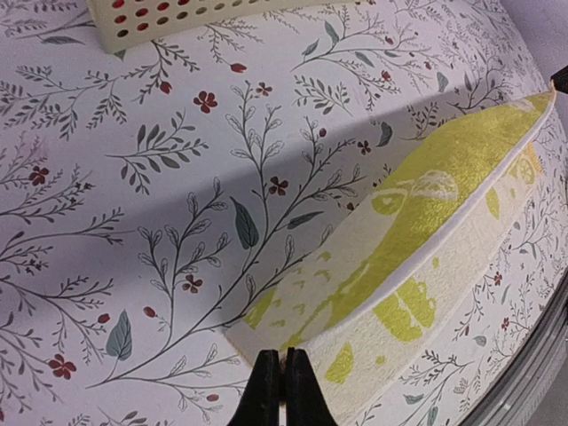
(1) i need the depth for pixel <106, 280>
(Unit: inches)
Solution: 6 inches
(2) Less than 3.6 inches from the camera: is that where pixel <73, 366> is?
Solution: no
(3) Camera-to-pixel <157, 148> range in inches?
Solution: 7 inches
